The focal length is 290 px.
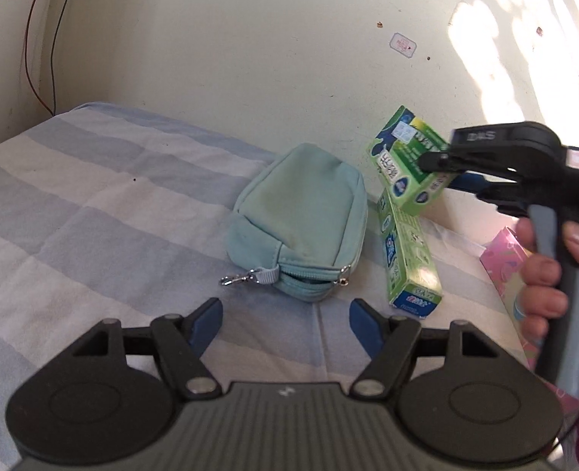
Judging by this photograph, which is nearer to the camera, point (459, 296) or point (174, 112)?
point (459, 296)

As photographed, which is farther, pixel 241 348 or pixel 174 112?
pixel 174 112

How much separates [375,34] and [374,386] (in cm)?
37.7

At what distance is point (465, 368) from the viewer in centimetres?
6.1

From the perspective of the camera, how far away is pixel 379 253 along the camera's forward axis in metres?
0.284

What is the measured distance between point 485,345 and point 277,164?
0.797ft

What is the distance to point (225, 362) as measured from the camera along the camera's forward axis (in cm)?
14.2

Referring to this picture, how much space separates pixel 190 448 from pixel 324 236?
0.633ft

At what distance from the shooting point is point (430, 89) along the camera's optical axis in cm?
31.8

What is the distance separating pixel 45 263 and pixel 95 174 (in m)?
0.112

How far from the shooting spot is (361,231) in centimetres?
25.2

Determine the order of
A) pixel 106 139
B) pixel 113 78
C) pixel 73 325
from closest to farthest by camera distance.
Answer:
pixel 73 325, pixel 106 139, pixel 113 78

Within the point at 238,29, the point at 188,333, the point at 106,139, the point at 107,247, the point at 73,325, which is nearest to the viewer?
the point at 188,333

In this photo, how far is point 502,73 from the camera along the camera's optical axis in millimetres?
277

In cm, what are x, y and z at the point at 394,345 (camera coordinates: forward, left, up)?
(7.8, -3.2, -3.3)

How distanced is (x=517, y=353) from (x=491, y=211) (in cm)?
27.2

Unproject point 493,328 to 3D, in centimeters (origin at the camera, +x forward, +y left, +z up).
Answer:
(25.7, -23.8, -10.7)

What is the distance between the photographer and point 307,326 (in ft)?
0.594

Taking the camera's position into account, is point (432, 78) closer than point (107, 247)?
No

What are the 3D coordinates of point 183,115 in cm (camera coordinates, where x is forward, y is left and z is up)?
(36.7, 15.2, 17.4)

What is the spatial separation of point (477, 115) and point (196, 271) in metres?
0.419

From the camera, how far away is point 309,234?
21.5 centimetres

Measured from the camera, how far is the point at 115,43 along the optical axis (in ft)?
0.956
